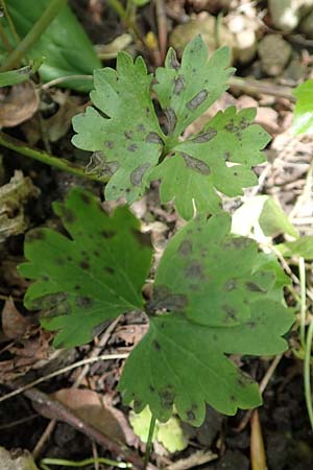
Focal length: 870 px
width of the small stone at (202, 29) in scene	1.4 centimeters
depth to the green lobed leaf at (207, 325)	23.3 centimeters
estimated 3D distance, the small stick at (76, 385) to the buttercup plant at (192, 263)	5.6 centimeters
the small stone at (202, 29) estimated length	2.1 centimeters
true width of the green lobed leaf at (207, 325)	5.2 centimeters
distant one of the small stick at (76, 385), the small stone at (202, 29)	the small stone
